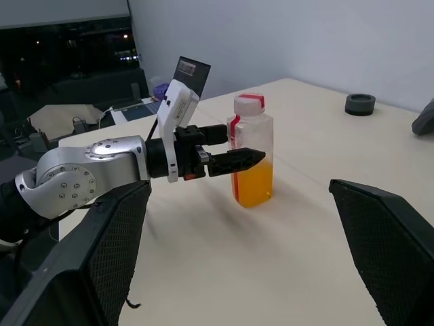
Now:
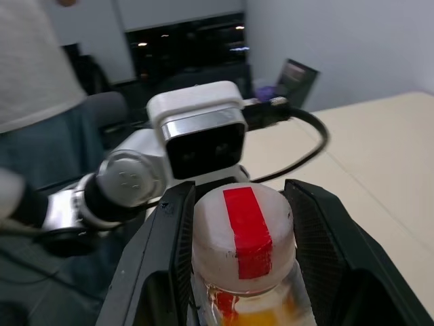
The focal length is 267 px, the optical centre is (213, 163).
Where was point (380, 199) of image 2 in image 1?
hidden
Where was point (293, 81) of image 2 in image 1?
[186, 76]
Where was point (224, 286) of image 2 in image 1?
moved
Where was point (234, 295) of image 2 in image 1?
moved
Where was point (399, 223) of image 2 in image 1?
[287, 168]
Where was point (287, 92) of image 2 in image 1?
hidden
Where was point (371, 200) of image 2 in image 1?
hidden
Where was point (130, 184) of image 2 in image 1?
moved
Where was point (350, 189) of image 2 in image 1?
hidden
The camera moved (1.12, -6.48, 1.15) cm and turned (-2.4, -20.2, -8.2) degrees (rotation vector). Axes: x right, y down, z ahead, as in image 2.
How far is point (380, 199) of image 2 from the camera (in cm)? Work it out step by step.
Match in image 1: hidden, so can't triangulate
Depth by eye ≈ 41.5 cm
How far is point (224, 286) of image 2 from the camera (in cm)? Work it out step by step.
Match in image 1: it moved, so can't triangulate
Depth by eye ≈ 8.9 cm
